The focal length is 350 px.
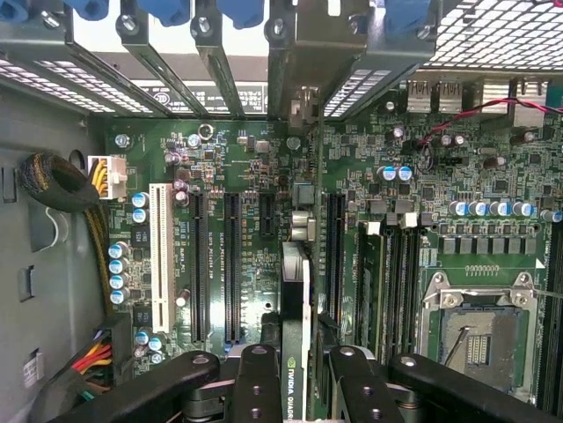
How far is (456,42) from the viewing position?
0.137m

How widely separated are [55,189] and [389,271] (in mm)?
181

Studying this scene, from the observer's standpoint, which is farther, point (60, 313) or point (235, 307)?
point (235, 307)

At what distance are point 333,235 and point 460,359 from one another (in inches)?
4.57

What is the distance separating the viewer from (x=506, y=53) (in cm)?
14.8

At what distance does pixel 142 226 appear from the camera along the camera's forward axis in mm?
202

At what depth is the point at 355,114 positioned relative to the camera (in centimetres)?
19.3

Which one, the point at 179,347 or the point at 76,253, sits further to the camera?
the point at 179,347

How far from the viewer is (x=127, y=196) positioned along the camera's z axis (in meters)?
0.203

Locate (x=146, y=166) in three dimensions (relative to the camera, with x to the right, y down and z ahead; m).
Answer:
(-0.079, -0.029, 0.203)

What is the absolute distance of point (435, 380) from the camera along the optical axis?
0.087 metres

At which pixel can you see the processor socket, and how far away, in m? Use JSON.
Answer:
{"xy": [479, 326], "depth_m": 0.218}

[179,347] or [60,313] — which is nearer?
[60,313]

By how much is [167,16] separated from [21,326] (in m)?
0.140

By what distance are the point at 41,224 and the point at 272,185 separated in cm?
11.8

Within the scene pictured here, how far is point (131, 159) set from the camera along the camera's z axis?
0.663 ft

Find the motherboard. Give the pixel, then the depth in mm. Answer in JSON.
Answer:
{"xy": [246, 158], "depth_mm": 205}

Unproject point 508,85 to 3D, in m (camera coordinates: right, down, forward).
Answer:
(0.119, -0.068, 0.178)

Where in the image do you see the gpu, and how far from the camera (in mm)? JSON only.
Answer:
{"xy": [296, 309], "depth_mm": 138}

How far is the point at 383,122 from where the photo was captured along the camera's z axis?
20.6 centimetres
